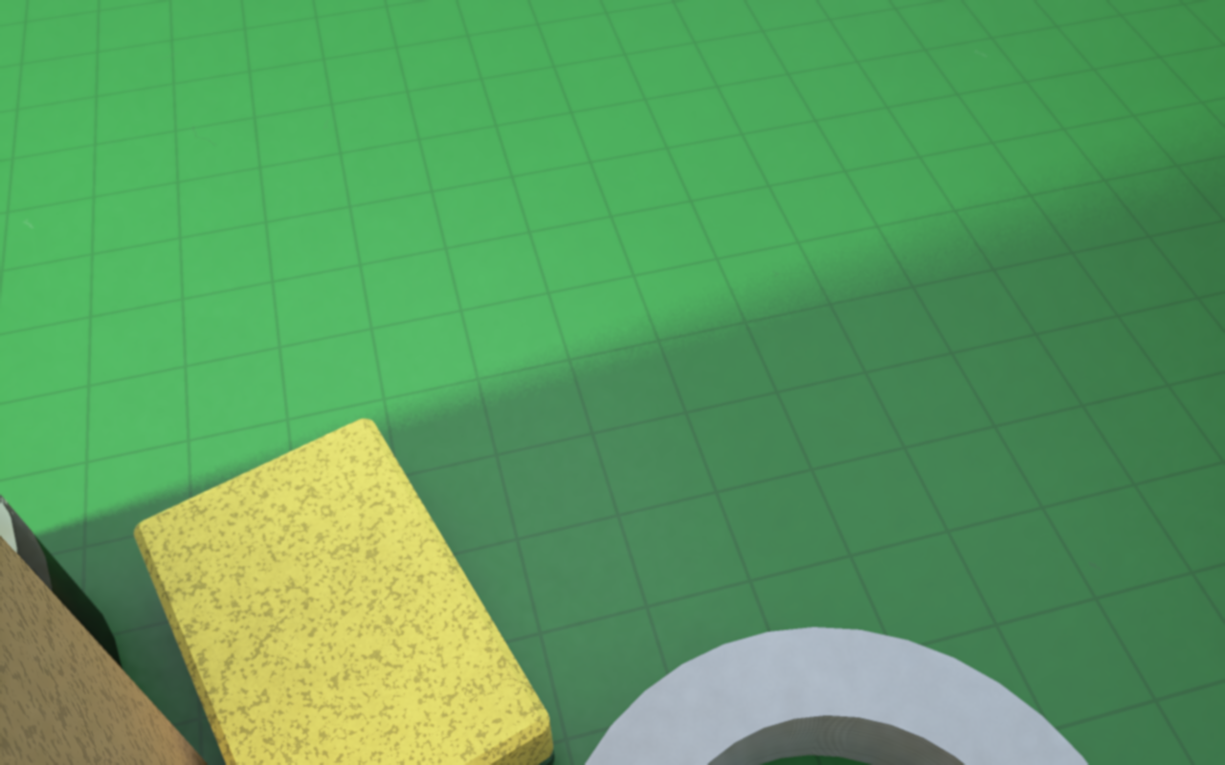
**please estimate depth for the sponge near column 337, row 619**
9.3 inches.

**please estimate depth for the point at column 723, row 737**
8.7 inches.

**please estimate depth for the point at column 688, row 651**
10.2 inches.

